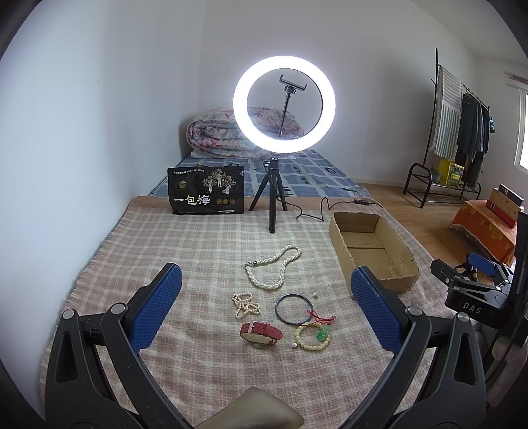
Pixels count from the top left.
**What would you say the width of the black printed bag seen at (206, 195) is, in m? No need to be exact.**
0.15 m.

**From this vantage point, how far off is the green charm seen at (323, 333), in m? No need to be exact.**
0.29 m.

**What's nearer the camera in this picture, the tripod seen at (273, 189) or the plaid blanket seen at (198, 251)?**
The plaid blanket.

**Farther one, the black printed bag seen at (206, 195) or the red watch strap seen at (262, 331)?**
The black printed bag.

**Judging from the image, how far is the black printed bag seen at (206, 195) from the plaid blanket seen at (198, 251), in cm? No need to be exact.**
19 cm.

